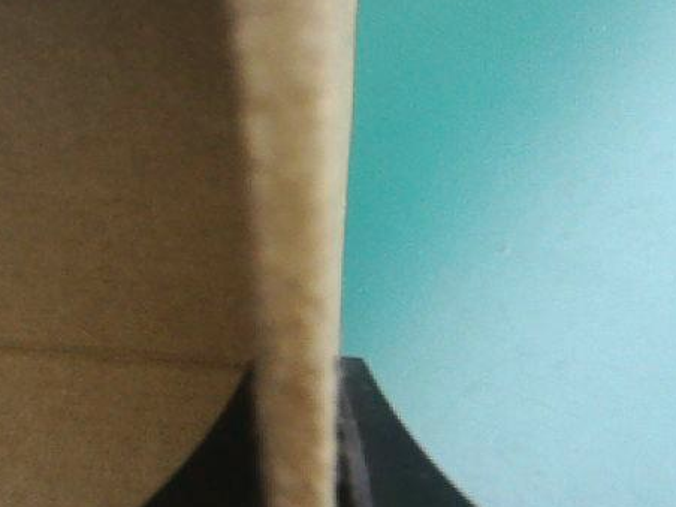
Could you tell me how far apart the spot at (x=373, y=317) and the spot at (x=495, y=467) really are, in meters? Somewhere around 0.05 m.
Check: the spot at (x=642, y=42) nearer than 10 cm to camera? No
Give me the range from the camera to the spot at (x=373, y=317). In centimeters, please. 22 cm.
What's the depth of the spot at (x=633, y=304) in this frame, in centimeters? That's 22 cm.
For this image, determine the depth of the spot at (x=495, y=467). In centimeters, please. 20 cm or so.
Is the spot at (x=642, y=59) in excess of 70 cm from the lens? No
